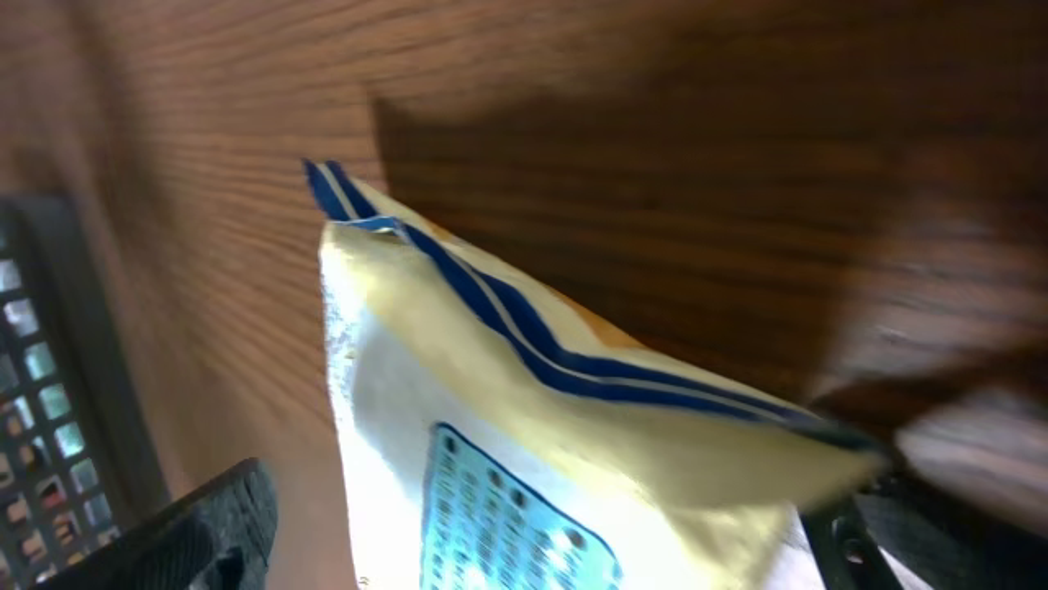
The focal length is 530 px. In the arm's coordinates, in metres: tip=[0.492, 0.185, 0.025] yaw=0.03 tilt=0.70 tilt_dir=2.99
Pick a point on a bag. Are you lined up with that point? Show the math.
Bag: at (508, 474)
Going straight down, the gripper lands at: (518, 488)
Offset right in the picture ≈ 0.011 m
Offset up in the picture ≈ 0.017 m
Picture right, in the arm's axes = (cos(yaw), sin(yaw)) = (cos(0.03), sin(0.03)) = (1.000, 0.030)
Picture up, in the arm's axes = (-sin(yaw), cos(yaw)) = (-0.030, 1.000)
Move = offset right × picture right + offset up × picture up = 0.011 × (1.000, 0.030) + 0.017 × (-0.030, 1.000) = (0.010, 0.017) m
New position = tip + move = (0.492, 0.185) + (0.010, 0.017) = (0.502, 0.202) m
Distance to move = √(0.010² + 0.017²) = 0.01972 m
Lined up (within 0.02 m)? 0.01972 < 0.02, so yes
